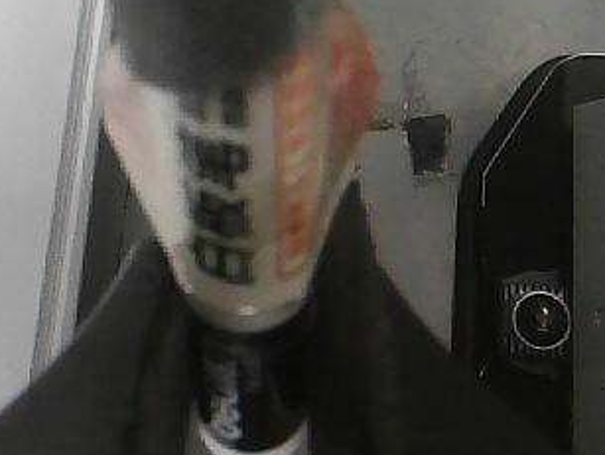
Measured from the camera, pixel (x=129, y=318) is 9.7 centimetres away.
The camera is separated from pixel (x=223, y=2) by 6.3 centimetres.
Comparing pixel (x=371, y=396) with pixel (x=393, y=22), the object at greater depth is pixel (x=393, y=22).
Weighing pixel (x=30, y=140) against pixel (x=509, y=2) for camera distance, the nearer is pixel (x=30, y=140).
